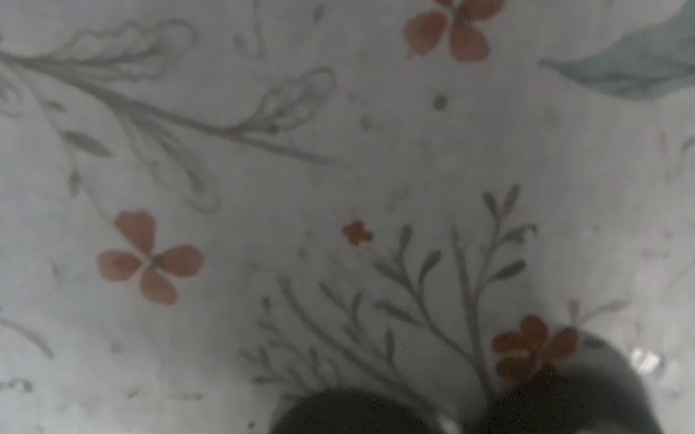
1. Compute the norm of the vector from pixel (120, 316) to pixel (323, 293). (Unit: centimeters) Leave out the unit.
3.1
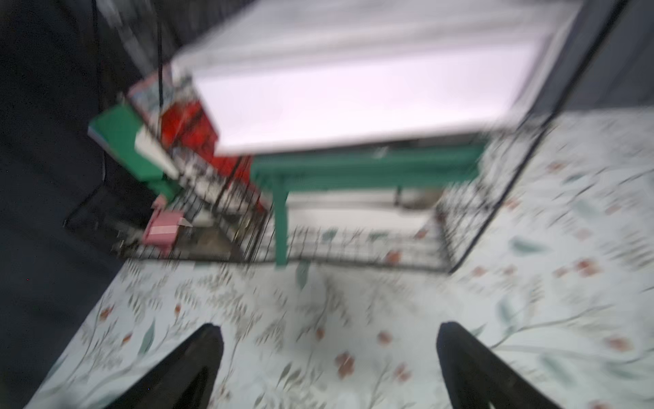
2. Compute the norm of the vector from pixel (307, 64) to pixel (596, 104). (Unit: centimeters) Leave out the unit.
48.7
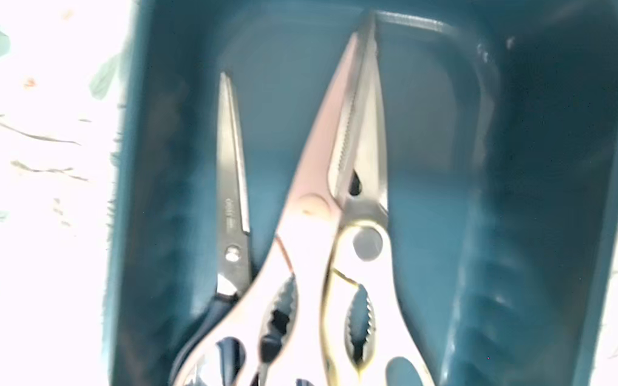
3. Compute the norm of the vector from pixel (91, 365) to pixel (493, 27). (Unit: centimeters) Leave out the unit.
25.1
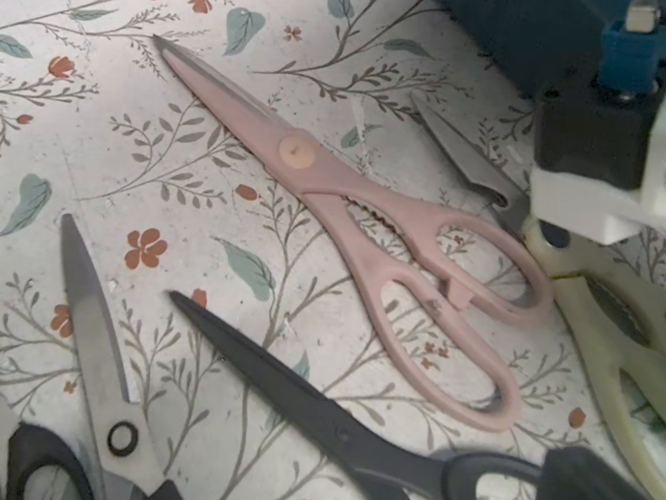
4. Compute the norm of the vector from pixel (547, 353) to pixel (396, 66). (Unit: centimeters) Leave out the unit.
14.1
